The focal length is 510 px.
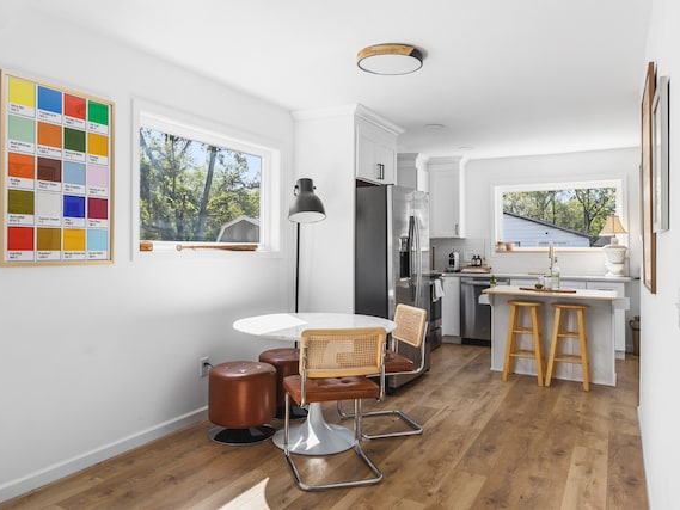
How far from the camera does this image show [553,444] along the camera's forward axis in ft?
10.6

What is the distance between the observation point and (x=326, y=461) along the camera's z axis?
292 centimetres

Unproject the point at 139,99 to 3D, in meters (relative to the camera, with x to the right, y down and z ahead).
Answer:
(-1.24, -0.96, 3.14)

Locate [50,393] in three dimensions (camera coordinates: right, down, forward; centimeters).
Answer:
(-152, 73, 265)

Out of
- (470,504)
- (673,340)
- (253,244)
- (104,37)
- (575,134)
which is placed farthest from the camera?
(575,134)

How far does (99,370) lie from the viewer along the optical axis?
2902 mm

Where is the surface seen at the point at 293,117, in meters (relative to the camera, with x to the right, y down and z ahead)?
(-0.42, -1.24, 4.60)

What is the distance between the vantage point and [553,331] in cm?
457

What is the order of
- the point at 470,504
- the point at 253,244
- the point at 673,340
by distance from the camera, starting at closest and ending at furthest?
the point at 673,340
the point at 470,504
the point at 253,244

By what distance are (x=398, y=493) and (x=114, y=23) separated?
9.48ft

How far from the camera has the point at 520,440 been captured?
3.29 meters

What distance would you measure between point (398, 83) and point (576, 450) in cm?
272

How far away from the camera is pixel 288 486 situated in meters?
2.62

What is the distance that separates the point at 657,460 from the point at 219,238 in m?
3.08

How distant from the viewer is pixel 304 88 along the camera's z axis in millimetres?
3916

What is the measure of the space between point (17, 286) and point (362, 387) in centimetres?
185

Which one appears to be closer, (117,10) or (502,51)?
(117,10)

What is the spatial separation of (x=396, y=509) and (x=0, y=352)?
2.03m

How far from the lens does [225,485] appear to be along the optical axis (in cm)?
263

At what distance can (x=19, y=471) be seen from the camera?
8.22 ft

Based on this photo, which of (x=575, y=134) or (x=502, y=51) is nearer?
(x=502, y=51)

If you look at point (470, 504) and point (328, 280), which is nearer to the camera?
point (470, 504)

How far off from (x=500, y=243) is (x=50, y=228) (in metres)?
5.72
